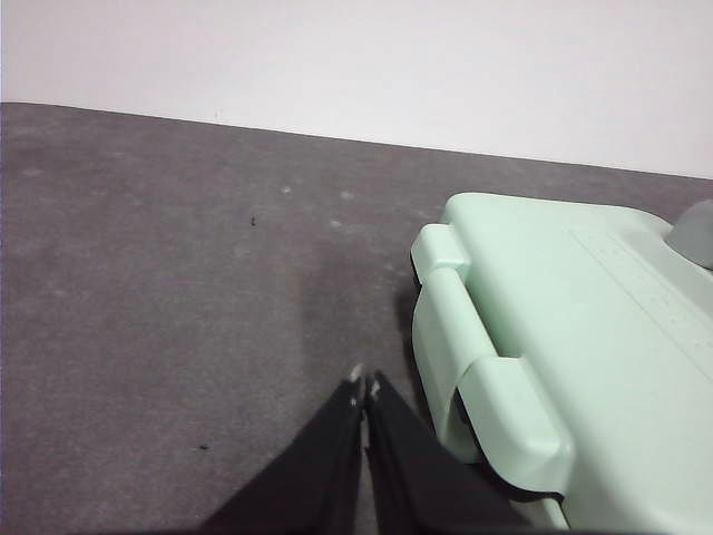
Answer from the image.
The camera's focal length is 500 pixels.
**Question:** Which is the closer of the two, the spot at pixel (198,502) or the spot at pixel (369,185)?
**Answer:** The spot at pixel (198,502).

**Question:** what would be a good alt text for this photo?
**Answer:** a pale green plastic object on a dark surface, seen from just behind a dark gripper.

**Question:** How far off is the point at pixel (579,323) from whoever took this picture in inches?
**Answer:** About 9.1 inches.

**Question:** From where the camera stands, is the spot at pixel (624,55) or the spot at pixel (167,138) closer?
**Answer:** The spot at pixel (167,138).

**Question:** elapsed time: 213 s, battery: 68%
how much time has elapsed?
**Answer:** 213 seconds have elapsed.

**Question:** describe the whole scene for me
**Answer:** a dark, brownish-grey surface fills most of the view, with a plain pale background behind it. a big pale green plastic object with rounded edges sits on the right, and part of something grey shows at the right edge. the dark tips of a gripper poke in from the bottom.

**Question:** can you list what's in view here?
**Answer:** there's a pale green plastic object with rounded edges, part of a grey object at the right edge, a dark brownish-grey surface, a plain light wall or background, and dark gripper tips at the bottom.

